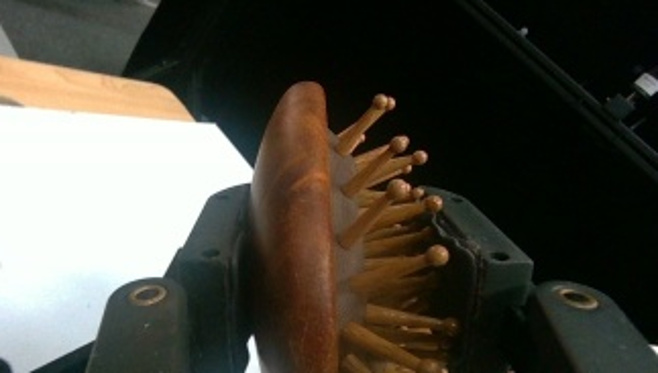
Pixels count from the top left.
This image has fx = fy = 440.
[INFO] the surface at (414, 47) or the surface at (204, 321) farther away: the surface at (414, 47)
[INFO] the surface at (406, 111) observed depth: 113.2 cm
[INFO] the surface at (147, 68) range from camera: 140.1 cm
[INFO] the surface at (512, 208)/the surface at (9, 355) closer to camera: the surface at (9, 355)
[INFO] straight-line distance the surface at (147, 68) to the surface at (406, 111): 84.4 cm
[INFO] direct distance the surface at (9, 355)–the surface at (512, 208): 100.7 cm
